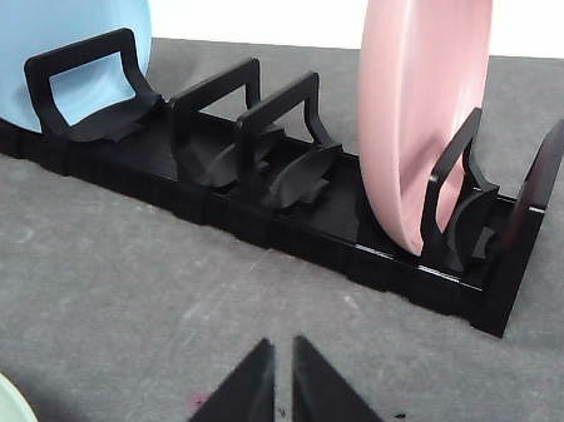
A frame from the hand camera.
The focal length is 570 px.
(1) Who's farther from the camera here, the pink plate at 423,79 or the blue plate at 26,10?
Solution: the blue plate
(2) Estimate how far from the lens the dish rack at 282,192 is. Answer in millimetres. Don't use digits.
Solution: three hundred fifty-seven millimetres
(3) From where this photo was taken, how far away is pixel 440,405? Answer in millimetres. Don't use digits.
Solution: two hundred fifty-five millimetres
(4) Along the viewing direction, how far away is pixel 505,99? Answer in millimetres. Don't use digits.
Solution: five hundred seventy-eight millimetres
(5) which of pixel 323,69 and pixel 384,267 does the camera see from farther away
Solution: pixel 323,69
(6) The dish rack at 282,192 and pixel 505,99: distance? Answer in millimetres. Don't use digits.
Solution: three hundred thirty-one millimetres
